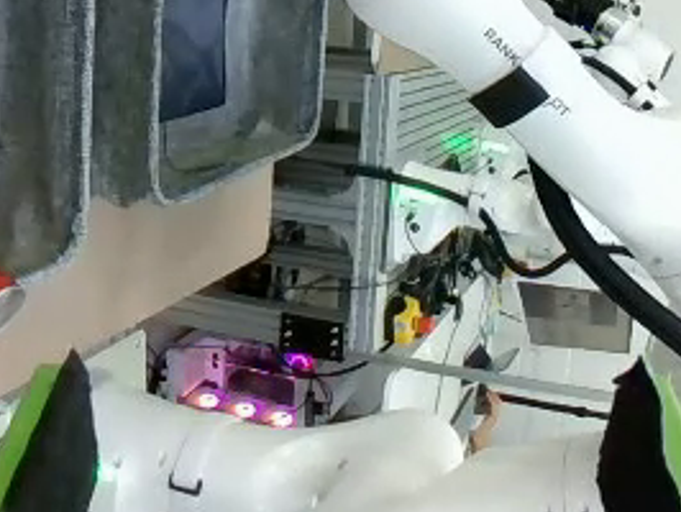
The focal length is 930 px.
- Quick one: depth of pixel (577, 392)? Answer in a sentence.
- Measured from the camera, pixel (577, 392) is 3.13 meters away.
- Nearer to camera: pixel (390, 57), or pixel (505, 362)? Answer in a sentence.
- Comparing how far pixel (390, 57) and pixel (505, 362) are from the camera, the nearer is pixel (390, 57).
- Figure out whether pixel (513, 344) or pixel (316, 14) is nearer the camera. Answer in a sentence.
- Looking at pixel (316, 14) and pixel (513, 344), what sits nearer the lens is pixel (316, 14).
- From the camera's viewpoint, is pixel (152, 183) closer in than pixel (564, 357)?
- yes
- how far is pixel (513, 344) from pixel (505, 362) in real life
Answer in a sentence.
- Taking depth into account, pixel (505, 362) and pixel (513, 344) are 0.06 meters apart.
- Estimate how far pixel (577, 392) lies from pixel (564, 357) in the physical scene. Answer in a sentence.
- As the crow flies, pixel (564, 357) to pixel (577, 392) is 0.14 meters.
